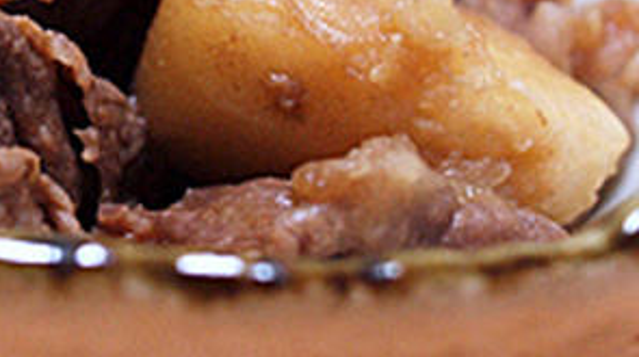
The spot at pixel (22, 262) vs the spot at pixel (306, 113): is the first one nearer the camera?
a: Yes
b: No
a
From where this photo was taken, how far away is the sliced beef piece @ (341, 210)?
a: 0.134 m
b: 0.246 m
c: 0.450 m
b
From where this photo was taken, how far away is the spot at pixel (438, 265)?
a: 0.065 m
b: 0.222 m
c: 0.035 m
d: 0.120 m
b
